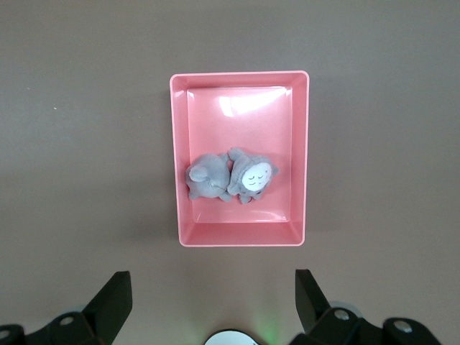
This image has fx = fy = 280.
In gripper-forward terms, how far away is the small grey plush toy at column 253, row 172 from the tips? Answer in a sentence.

The small grey plush toy at column 253, row 172 lies ahead of the gripper tips, along the gripper axis, by 37.7 centimetres.

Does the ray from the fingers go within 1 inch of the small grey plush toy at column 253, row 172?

No.

